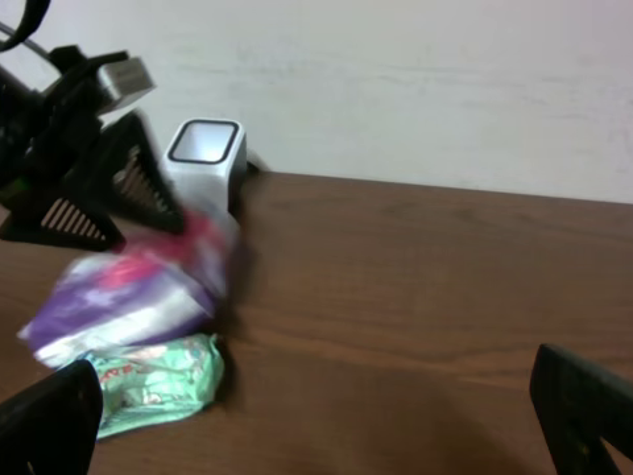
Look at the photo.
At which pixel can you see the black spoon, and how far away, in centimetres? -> no black spoon in this image
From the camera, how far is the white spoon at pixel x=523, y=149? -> not in this picture
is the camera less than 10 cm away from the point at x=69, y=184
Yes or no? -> no
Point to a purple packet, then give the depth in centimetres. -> x=132, y=297, 29.0 cm
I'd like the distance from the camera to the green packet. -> 25.5 cm
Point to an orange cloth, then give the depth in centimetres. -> not in frame
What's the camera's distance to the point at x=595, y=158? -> 56.0 cm
